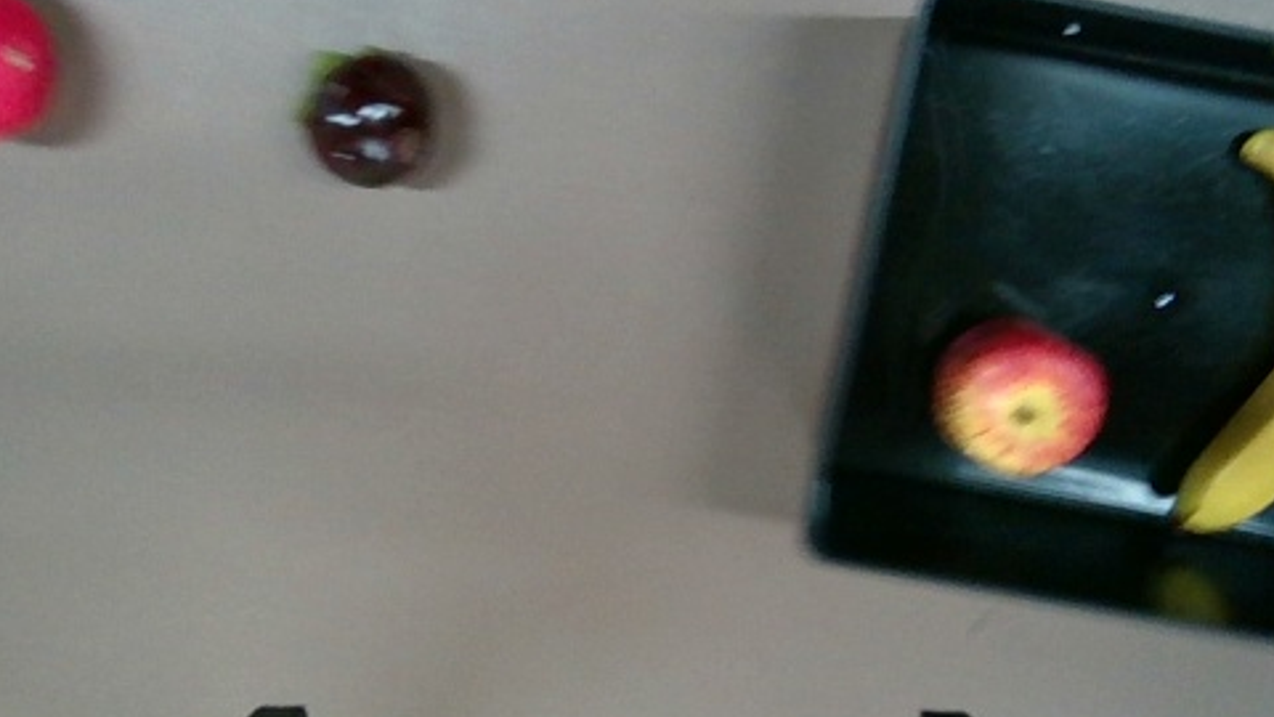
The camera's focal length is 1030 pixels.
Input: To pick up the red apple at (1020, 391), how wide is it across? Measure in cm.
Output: about 7.5 centimeters
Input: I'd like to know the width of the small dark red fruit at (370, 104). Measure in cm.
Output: about 5.7 centimeters
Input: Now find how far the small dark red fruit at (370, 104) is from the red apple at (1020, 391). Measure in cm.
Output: about 31.2 centimeters
